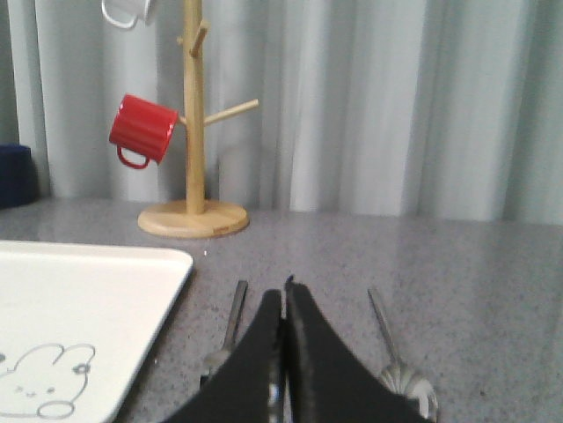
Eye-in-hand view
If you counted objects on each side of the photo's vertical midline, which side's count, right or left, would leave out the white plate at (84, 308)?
Right.
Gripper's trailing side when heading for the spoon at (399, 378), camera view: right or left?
Left.
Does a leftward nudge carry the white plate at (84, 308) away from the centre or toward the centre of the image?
Away from the centre.
